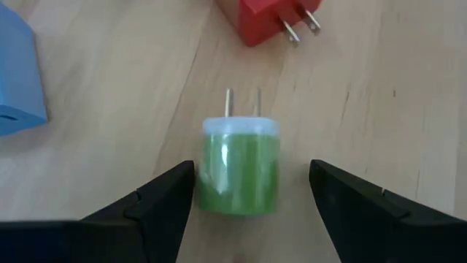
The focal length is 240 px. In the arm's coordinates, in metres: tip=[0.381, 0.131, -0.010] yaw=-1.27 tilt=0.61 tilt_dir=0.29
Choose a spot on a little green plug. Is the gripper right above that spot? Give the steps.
Little green plug: pixel (239, 164)
Where the gripper would land: (255, 171)
Offset right in the image ≈ -0.008 m
Offset up in the image ≈ 0.001 m
Image right, in the arm's axes = (cos(yaw), sin(yaw)) = (cos(-1.27), sin(-1.27)) = (0.296, -0.955)
Image up, in the arm's axes = (-sin(yaw), cos(yaw)) = (0.955, 0.296)
Move = offset right · image right + offset up · image up = -0.008 · (0.296, -0.955) + 0.001 · (0.955, 0.296) = (-0.001, 0.008) m
New position = tip + move = (0.381, 0.131) + (-0.001, 0.008) = (0.380, 0.139) m
Distance to move = √((-0.001)² + 0.008²) = 0.008 m
Lined up (within 0.02 m)? 0.008 < 0.02, so yes
